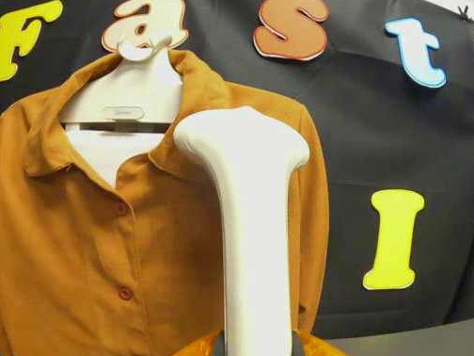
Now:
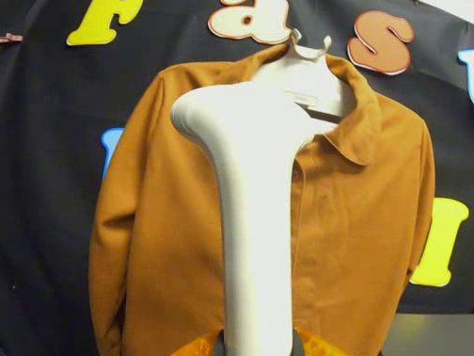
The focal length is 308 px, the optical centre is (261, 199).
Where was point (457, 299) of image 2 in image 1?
[429, 298]
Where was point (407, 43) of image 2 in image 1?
[322, 23]
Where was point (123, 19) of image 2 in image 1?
[23, 50]
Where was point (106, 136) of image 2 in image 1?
hidden
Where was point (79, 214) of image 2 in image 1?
hidden
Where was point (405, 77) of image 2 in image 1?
[325, 60]
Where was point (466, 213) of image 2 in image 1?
[420, 202]
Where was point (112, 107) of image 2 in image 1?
hidden
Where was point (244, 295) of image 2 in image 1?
moved
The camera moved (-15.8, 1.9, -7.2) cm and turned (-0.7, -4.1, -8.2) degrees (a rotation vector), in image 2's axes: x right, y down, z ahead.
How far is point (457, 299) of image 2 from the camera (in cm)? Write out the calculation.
Match in image 1: (429, 298)
Lens distortion: too large to triangulate
Depth by eye: about 87.9 cm
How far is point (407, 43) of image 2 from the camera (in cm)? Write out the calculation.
Match in image 1: (322, 23)
Lens distortion: too large to triangulate
Depth by eye: about 78.3 cm
